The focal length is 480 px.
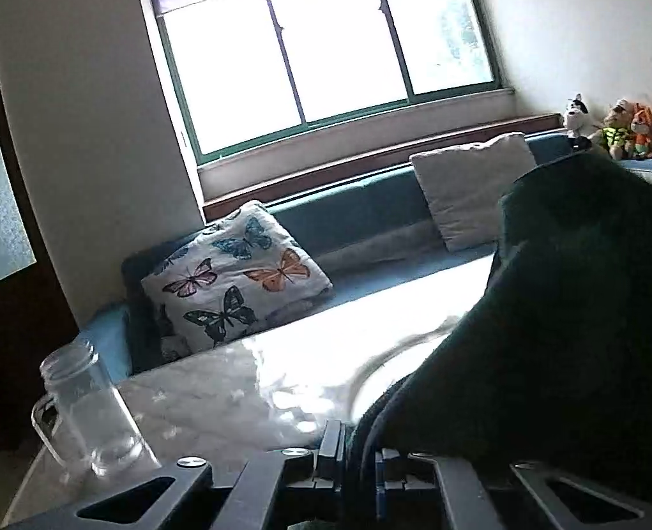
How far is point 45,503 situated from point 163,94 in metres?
1.919

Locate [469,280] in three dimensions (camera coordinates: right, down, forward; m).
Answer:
(0.225, 0.022, 0.730)

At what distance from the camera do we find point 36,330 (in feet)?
7.400

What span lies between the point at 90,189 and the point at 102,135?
257mm

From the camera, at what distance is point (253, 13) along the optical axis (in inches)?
103.56

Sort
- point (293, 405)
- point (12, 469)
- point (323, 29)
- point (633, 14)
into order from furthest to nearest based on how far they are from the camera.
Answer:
point (323, 29) → point (12, 469) → point (633, 14) → point (293, 405)

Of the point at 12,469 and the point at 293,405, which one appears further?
the point at 12,469

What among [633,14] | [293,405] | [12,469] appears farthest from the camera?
[12,469]

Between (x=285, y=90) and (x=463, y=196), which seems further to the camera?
(x=285, y=90)

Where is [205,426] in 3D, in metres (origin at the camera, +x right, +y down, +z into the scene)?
(-0.146, 0.189, 0.533)

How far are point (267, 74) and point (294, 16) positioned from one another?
0.411 meters

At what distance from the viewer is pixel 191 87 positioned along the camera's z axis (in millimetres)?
2687

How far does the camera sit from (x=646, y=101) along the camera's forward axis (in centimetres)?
178.7

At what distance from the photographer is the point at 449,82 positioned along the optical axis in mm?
2940

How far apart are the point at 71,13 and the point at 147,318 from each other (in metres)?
1.514

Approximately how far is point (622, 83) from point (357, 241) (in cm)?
155.5

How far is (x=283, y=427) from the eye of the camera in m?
0.485

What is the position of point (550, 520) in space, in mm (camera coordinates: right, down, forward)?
(38, 43, 66)

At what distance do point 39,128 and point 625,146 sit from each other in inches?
109.46

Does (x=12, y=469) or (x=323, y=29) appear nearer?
(x=12, y=469)

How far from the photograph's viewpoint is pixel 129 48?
1904 millimetres

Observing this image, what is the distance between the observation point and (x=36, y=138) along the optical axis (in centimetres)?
190.0

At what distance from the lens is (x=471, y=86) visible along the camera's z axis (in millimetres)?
2957
